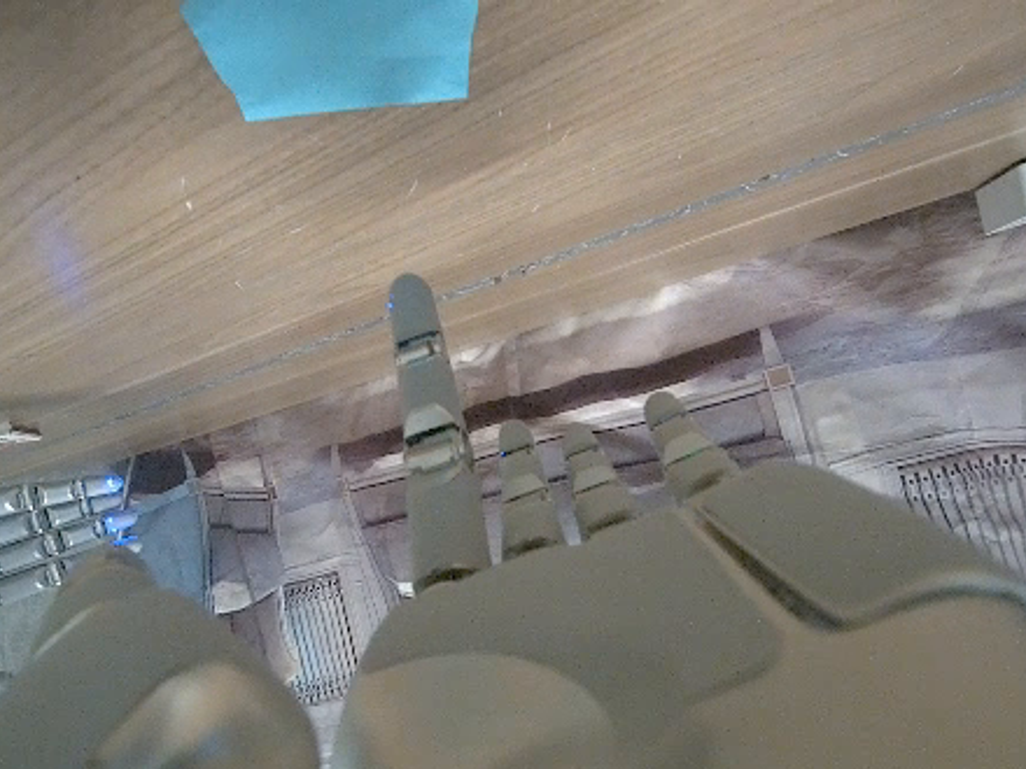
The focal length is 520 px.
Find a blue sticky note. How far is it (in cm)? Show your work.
Location: (313, 57)
Edge pixels: (211, 60), (467, 60)
Size in the image = 467 - 211 = 256 px
Physical size ≈ 7.4 cm
Distance from the camera = focal length * physical size / size in the image = 520 * 7.4 / 256 = 15.0 cm
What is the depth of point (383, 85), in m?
0.166
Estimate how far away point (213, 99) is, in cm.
15.9
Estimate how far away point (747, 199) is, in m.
0.390
